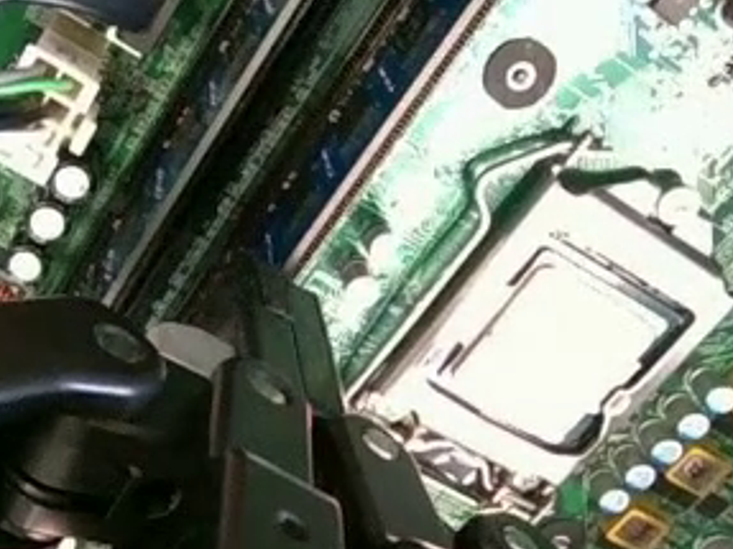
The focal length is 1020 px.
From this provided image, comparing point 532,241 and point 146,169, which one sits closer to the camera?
point 146,169

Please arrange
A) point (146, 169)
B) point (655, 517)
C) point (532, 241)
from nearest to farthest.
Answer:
point (146, 169), point (532, 241), point (655, 517)

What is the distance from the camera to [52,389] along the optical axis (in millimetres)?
102

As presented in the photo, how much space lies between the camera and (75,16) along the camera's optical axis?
0.157m

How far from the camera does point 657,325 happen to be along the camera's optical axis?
201 millimetres

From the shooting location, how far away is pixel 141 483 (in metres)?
0.110

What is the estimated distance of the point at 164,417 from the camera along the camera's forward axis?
0.114 m

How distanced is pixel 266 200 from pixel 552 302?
0.185 feet

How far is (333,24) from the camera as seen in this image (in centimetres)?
16.8

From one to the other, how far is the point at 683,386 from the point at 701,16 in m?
0.070

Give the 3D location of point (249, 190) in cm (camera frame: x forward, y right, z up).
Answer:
(17.7, -2.1, 1.4)

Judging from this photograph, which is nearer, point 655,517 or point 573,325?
point 573,325

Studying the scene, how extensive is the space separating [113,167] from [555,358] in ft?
0.296

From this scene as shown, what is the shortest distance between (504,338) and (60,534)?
0.356 ft

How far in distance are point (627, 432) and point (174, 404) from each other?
0.398 feet

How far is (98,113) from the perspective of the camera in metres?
0.166

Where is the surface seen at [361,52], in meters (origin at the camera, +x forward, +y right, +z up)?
(0.170, -0.002, 0.035)

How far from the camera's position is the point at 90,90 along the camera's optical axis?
146 mm

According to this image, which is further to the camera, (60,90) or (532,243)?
(532,243)

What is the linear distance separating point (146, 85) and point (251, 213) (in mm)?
28

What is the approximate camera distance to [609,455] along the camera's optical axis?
0.706 feet

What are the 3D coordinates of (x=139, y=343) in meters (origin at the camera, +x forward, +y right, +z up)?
(0.119, -0.027, -0.008)

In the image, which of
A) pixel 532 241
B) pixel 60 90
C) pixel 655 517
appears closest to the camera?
pixel 60 90
